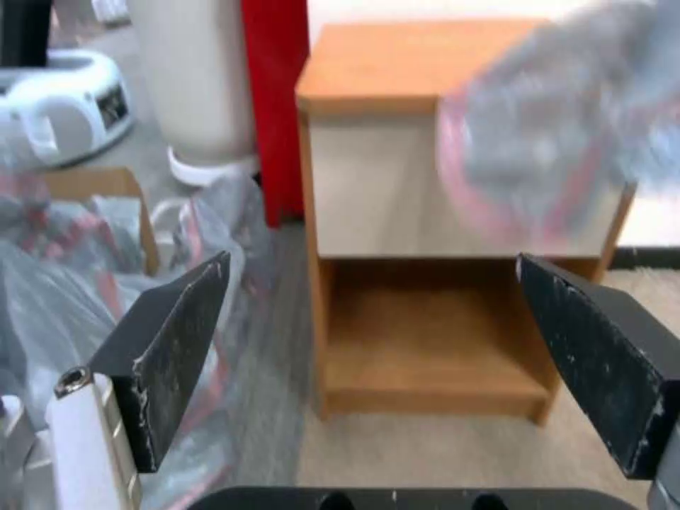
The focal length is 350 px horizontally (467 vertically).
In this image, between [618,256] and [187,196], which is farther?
[187,196]

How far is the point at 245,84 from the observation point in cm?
94.1

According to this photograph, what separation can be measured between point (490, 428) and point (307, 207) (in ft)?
1.43

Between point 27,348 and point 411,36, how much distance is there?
571 millimetres

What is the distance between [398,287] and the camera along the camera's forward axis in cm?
72.4

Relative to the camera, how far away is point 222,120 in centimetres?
96.3

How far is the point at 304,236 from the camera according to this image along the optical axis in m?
0.96

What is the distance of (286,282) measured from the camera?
84.8 centimetres

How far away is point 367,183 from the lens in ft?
1.32

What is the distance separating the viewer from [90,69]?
4.429 feet

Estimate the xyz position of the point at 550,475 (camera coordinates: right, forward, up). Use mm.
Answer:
(335, 544, -264)

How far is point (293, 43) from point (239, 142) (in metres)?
0.32

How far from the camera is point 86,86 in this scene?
129.1cm

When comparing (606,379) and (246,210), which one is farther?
(246,210)

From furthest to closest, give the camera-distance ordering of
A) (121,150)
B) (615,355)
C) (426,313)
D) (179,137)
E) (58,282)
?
(121,150), (179,137), (426,313), (58,282), (615,355)

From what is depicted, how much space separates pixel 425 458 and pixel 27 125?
4.919 feet

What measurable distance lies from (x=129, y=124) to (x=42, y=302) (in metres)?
1.31

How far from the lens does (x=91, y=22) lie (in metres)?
3.35

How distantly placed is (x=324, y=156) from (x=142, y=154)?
1263mm

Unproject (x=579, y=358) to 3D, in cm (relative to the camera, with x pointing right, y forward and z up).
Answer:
(6.4, 9.1, -2.1)

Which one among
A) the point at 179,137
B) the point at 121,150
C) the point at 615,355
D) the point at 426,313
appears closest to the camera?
the point at 615,355

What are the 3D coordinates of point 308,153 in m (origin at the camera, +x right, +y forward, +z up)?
(-0.034, 0.391, 0.085)

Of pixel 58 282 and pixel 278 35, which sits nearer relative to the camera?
pixel 58 282
